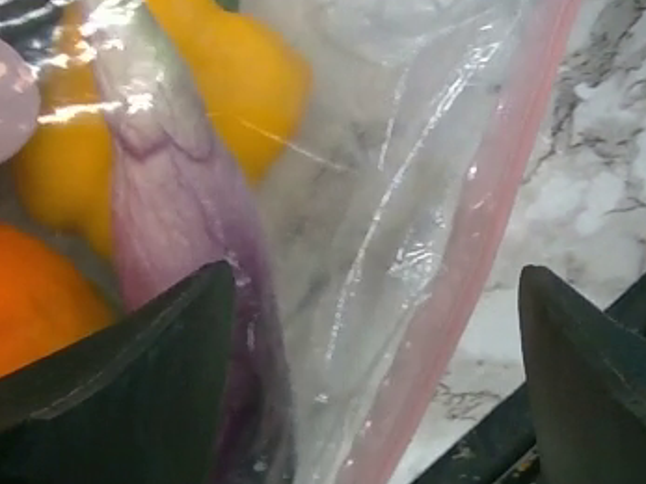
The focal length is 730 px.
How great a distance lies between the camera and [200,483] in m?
0.13

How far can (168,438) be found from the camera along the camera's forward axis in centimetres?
11.4

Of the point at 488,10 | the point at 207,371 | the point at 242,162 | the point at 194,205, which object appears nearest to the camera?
the point at 207,371

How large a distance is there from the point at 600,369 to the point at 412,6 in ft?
0.66

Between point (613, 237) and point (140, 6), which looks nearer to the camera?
point (140, 6)

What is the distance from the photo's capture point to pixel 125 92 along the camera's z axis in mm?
155

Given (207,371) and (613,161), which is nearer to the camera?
(207,371)

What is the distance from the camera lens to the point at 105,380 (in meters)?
0.09

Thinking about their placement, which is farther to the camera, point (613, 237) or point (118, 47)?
point (613, 237)

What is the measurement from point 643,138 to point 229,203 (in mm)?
183

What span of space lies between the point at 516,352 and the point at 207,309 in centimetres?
17.4

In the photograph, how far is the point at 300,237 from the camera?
0.26 m

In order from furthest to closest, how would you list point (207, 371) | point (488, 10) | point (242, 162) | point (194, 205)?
point (488, 10) → point (242, 162) → point (194, 205) → point (207, 371)

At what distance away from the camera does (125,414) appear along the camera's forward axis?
0.321ft

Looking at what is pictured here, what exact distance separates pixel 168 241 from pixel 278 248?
99 mm

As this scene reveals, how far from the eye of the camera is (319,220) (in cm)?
26.5

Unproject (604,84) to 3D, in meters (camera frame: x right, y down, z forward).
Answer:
(0.109, -0.061, 0.270)

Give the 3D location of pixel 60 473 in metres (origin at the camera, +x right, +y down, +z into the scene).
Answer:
(-0.027, 0.024, 0.081)

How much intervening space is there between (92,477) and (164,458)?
25 millimetres

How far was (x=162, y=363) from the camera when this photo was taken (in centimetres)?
11.0

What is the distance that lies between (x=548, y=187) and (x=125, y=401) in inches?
8.28

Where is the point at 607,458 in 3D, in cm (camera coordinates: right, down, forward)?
(3.4, 2.6, 8.6)

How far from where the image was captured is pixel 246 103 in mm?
192
